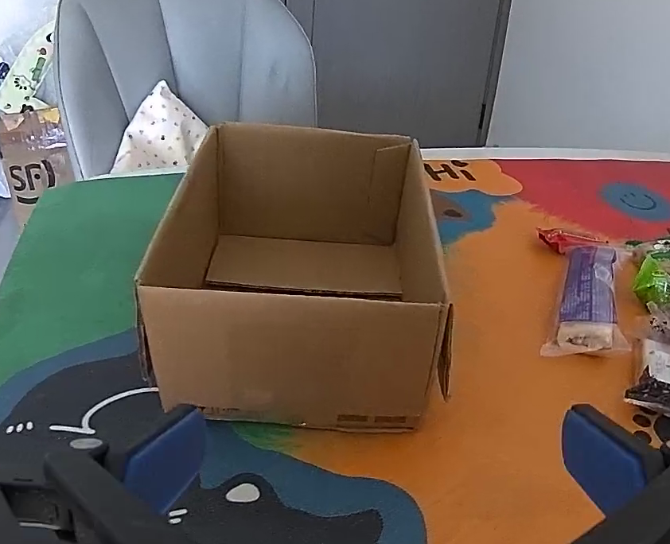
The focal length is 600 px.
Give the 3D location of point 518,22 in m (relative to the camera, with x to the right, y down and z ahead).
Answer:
(0.612, -0.854, 1.827)

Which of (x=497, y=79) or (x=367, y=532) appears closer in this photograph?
(x=367, y=532)

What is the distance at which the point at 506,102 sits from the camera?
198.5 centimetres

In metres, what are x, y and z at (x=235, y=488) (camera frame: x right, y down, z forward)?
(-0.052, 0.111, 0.289)

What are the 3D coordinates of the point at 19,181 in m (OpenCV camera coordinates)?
(-0.962, -0.270, 1.605)

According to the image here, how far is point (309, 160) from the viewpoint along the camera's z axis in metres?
0.43

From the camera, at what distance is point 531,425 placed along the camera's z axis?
33.0 centimetres

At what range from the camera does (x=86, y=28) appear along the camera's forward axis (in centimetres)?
75.5

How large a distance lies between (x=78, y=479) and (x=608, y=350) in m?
0.36

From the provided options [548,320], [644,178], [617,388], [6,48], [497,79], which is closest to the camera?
[617,388]

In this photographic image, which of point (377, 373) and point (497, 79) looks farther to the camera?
point (497, 79)

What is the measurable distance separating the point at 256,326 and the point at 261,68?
78.4 cm

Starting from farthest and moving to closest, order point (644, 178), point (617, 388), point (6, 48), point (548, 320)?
point (6, 48), point (644, 178), point (548, 320), point (617, 388)

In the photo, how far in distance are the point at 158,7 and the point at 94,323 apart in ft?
2.21

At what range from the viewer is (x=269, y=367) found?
0.942ft

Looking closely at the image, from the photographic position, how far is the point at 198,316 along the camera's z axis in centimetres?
27.0

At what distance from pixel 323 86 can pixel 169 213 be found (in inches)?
68.75

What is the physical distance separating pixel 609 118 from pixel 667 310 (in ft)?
4.10

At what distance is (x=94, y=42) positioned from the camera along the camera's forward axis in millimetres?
769

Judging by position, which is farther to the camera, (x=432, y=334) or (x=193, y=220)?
(x=193, y=220)

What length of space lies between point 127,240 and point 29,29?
1600mm

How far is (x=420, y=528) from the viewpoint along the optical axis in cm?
27.3

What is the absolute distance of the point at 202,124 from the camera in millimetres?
915
